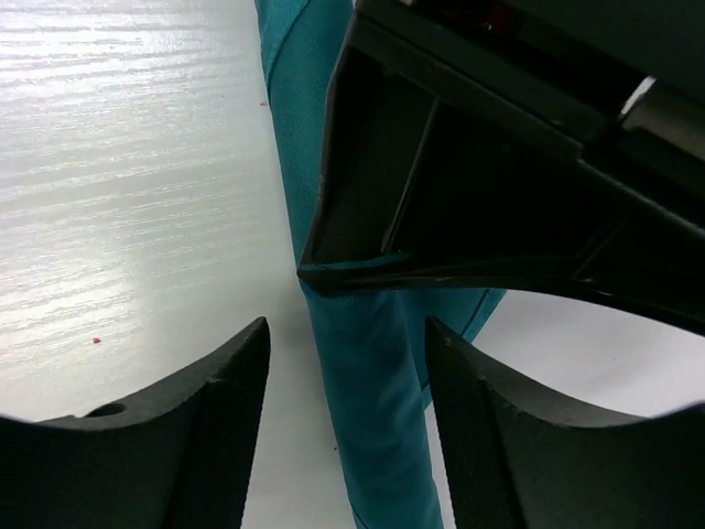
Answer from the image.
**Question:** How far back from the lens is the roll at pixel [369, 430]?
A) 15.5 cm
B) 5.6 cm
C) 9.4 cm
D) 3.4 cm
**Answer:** A)

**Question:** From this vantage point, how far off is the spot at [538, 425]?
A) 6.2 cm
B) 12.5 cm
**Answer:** A)

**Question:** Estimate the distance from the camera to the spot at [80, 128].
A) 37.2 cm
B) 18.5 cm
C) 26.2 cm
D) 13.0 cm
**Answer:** D)

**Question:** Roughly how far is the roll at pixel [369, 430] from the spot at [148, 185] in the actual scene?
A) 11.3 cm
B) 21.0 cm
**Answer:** A)

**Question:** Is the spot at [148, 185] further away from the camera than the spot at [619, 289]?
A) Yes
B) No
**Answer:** A)

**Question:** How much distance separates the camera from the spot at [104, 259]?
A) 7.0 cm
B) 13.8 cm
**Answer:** B)

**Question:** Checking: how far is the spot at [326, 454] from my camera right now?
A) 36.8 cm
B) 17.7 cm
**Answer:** B)

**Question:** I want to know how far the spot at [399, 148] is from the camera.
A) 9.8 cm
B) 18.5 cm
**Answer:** A)

